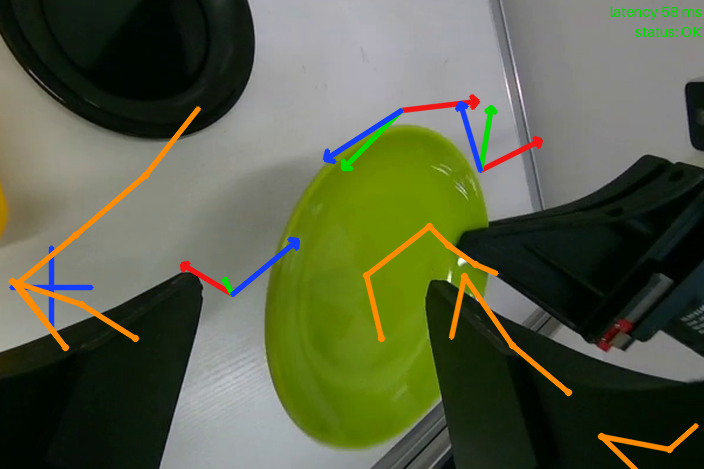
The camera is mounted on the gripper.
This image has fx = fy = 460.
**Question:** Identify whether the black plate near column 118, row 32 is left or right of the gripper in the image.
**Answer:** Left

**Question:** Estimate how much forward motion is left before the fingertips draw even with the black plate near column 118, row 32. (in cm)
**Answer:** 18.1 cm

